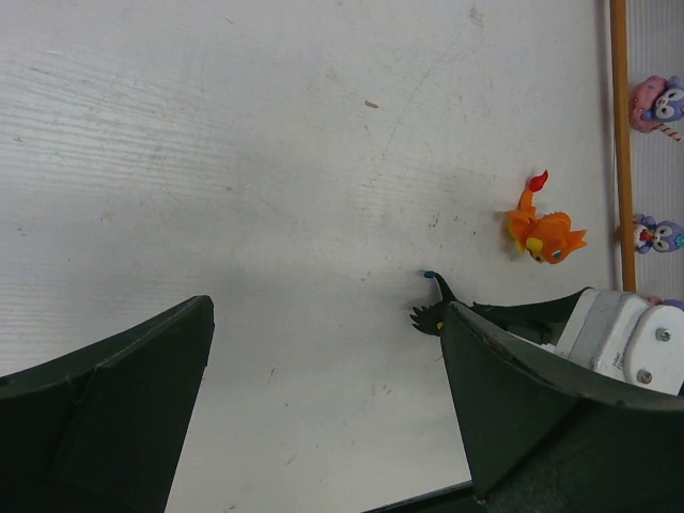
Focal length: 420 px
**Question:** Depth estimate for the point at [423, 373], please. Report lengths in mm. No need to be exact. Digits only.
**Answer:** 384

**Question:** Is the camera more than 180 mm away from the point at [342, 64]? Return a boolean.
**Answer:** True

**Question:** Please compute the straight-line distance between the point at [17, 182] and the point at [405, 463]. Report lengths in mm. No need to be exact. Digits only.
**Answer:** 371

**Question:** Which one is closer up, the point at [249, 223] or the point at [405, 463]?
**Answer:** point at [249, 223]

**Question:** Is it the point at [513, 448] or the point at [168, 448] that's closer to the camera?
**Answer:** point at [513, 448]

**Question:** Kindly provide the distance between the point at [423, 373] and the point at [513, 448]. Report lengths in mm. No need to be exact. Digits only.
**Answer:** 308

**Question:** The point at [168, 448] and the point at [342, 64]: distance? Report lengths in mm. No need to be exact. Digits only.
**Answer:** 265

